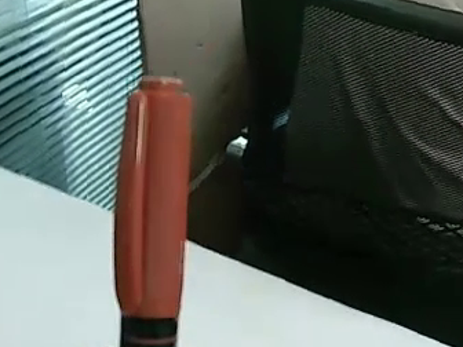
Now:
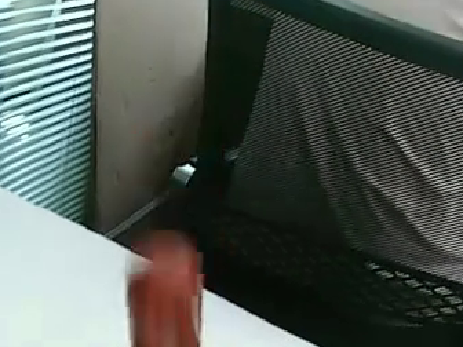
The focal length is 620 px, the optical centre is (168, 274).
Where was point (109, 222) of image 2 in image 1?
hidden
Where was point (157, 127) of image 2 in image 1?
[208, 84]
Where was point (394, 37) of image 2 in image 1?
[426, 16]
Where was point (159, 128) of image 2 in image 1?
[210, 85]
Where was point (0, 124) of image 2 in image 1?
[61, 108]
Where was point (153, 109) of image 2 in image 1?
[202, 68]
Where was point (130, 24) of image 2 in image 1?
out of view
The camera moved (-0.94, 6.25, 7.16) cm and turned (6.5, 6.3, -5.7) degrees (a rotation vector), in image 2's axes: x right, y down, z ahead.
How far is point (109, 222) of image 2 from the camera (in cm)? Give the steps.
In image 1: hidden, so can't triangulate
Depth ≈ 136.1 cm
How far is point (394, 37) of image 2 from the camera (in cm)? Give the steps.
In image 1: (426, 16)
Lens distortion: small
Corrected for the turn = (426, 16) rotated by (-6.5, -6.3, 5.7) degrees = (360, 125)
Parallax in y = 125 - 37 = 88 px
Pixels from centre = 125 - 274 = -149 px
Depth = (focal length * move down - pixels from centre * move ahead) / parallax = (620 * 6.25 - (-149) * 7.16) / 88 = (3875 - (-1066.84)) / 88 = 4941.84 / 88 = 56.2 cm
